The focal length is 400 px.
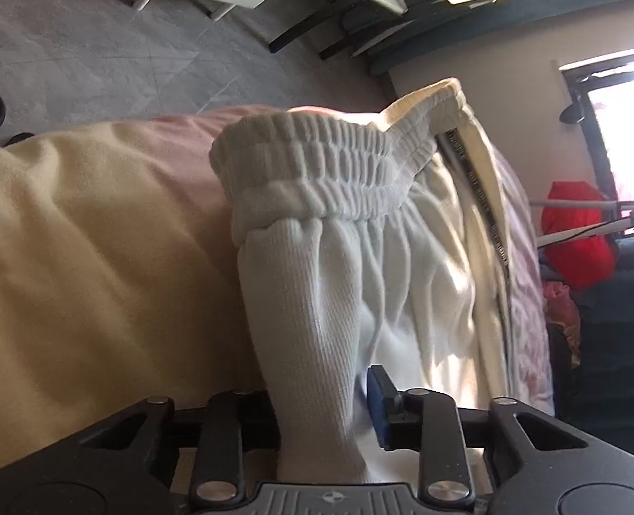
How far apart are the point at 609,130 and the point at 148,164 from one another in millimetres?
1985

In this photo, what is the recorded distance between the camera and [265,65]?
47.80 inches

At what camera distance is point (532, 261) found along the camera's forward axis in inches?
25.43

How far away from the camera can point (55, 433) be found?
0.321 feet

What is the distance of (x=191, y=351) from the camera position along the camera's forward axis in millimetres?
142

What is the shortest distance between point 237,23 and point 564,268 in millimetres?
1472

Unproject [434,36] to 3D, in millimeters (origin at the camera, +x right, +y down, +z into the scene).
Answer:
(532, -1041, 1573)

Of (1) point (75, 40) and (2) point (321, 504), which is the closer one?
(2) point (321, 504)

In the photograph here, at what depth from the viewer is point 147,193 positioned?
0.510 feet

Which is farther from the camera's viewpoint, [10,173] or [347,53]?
[347,53]

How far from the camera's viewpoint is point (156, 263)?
0.471 feet

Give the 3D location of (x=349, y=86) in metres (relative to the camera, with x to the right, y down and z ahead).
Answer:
(0.137, -0.759, 1.624)

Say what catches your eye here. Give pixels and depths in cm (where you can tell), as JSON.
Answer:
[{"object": "black chair", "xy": [341, 3], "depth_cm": 104.7}, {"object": "ribbed white fabric", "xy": [314, 336]}]

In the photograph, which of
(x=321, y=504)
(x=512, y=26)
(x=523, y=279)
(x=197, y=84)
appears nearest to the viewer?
(x=321, y=504)

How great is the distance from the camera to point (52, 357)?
105mm

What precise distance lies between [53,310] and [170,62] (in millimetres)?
1022

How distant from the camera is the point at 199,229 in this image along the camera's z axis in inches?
6.40

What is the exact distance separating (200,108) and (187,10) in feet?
1.173
